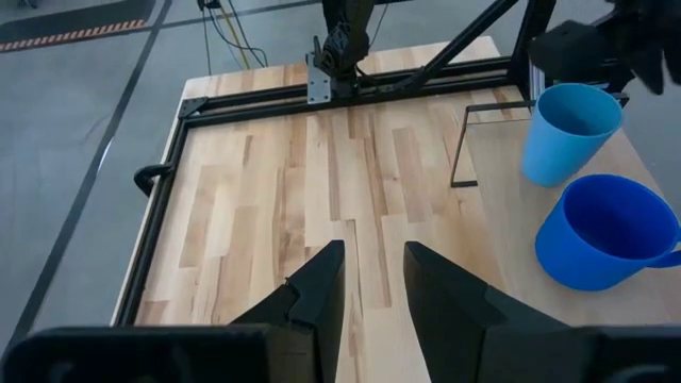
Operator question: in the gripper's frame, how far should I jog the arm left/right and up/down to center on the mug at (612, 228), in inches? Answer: Right 10.1 inches / down 3.6 inches.
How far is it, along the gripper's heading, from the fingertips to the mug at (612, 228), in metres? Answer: 0.213 metres.
